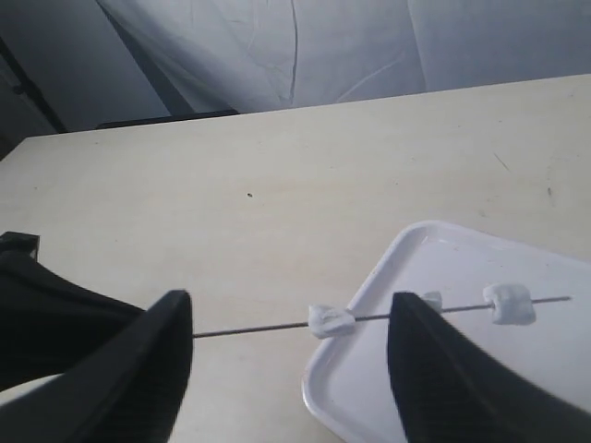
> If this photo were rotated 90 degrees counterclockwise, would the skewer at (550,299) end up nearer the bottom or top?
Top.
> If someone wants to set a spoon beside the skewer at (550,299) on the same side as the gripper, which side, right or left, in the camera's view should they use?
Left.
